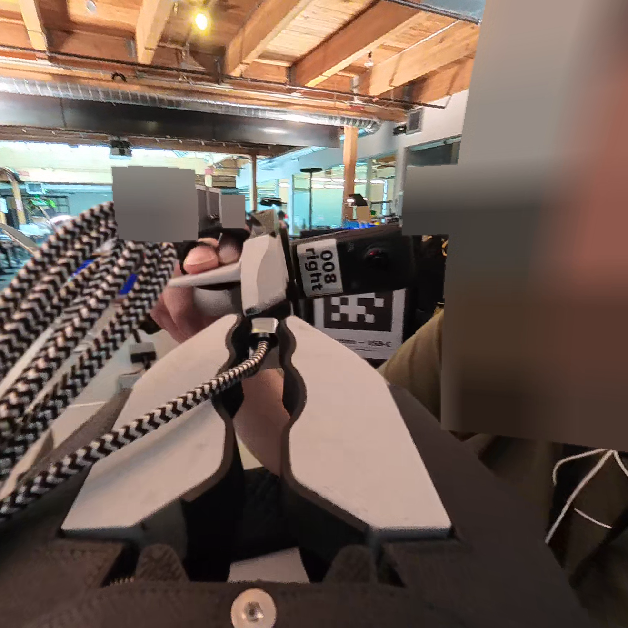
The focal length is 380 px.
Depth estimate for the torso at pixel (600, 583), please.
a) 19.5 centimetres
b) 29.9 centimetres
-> b)
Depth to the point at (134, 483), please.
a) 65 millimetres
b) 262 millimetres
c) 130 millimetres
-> a)
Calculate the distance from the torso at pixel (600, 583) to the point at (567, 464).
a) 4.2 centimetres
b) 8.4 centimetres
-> b)
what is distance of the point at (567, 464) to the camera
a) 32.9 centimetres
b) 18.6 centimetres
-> a)
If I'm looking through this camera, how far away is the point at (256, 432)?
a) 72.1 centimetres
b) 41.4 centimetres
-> b)
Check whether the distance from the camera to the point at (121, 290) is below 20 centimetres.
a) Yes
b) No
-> a)
